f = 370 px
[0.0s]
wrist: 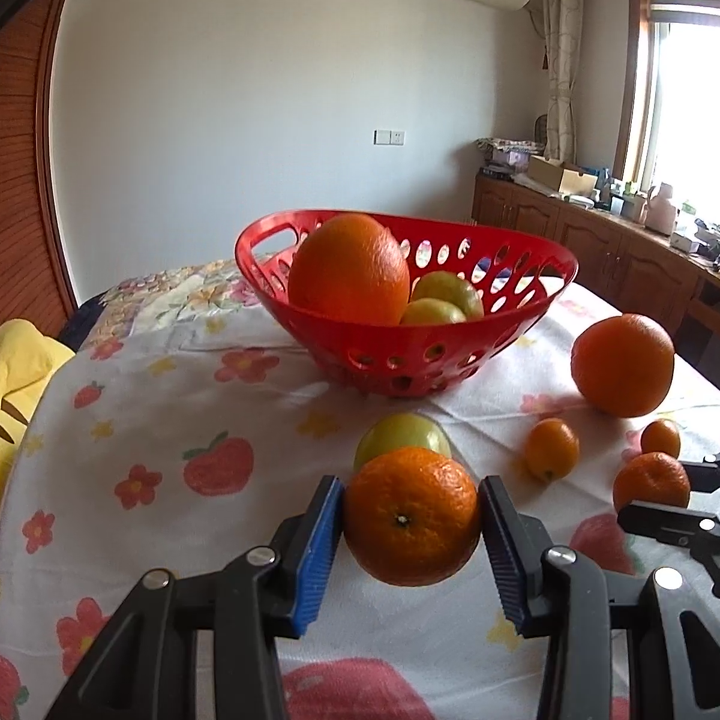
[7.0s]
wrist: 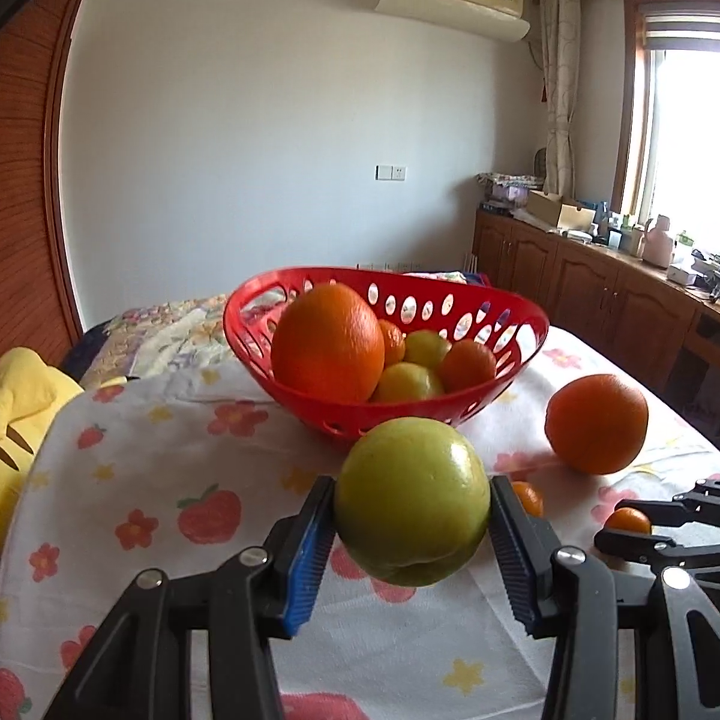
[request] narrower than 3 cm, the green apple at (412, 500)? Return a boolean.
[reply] False
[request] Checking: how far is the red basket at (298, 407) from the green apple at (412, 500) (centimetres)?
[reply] Around 13.3 cm
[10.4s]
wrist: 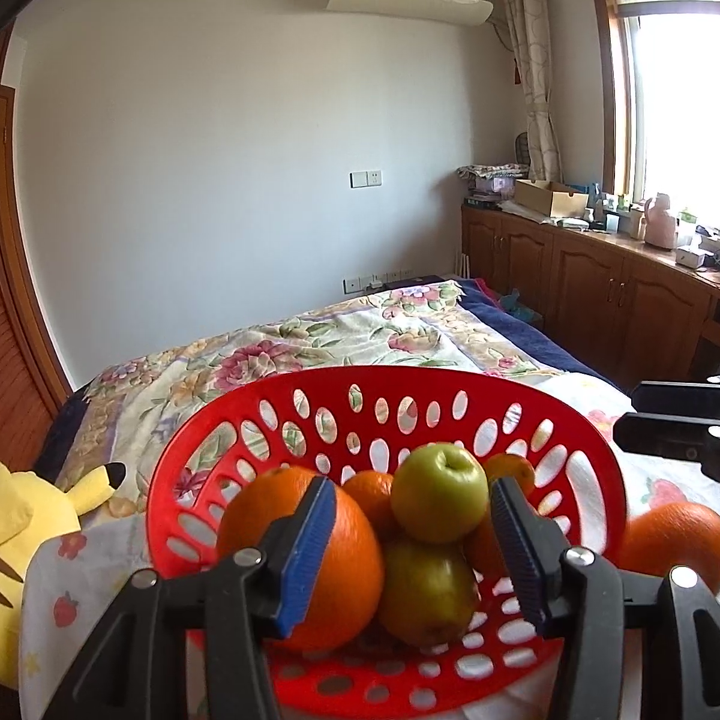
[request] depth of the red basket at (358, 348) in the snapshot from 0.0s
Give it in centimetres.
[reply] Around 19.0 cm
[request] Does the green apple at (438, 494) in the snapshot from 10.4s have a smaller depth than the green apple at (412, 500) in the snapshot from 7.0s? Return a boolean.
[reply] False
